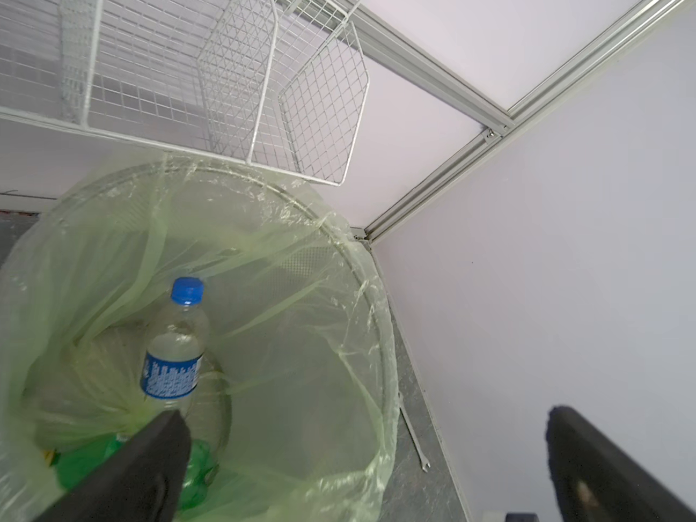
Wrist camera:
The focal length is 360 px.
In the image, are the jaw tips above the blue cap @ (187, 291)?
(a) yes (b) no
b
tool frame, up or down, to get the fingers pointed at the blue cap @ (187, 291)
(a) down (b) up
a
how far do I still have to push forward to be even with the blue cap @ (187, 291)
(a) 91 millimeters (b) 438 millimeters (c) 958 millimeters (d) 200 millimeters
d
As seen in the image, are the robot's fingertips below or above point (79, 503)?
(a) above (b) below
a
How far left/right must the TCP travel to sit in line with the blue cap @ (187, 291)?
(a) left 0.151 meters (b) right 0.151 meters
a
